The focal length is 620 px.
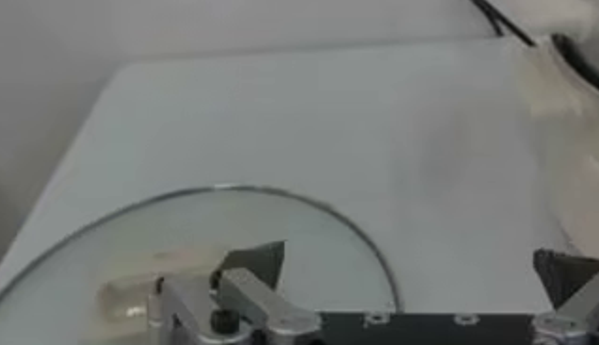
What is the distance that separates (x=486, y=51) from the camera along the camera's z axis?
0.698 meters

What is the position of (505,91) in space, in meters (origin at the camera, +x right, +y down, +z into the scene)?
(0.218, -0.085, 0.630)

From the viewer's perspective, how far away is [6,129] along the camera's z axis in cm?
79.3

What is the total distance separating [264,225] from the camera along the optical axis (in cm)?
50.1

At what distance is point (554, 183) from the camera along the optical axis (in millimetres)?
457

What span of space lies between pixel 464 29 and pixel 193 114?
33.0 cm

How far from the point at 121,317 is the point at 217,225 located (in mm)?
122

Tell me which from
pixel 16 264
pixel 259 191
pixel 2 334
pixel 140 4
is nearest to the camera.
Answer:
pixel 2 334

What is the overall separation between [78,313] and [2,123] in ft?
1.400

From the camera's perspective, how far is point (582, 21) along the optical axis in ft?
1.084

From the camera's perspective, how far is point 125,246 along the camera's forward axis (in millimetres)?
492

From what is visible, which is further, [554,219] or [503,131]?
[503,131]

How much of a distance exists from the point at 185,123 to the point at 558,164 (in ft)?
1.188

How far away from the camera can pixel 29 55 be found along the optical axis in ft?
2.409

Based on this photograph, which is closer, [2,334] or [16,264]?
[2,334]

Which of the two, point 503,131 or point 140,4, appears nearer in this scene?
point 503,131

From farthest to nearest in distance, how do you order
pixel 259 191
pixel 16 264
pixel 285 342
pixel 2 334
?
1. pixel 259 191
2. pixel 16 264
3. pixel 2 334
4. pixel 285 342

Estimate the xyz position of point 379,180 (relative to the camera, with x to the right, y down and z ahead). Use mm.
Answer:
(71, 6, 541)

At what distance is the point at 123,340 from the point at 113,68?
408 millimetres

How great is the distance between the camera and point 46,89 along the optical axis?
0.761 metres

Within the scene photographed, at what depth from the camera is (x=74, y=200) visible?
0.553 metres

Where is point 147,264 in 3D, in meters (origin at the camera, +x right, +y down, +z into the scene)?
(-0.090, 0.055, 0.398)

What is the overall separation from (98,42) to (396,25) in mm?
341
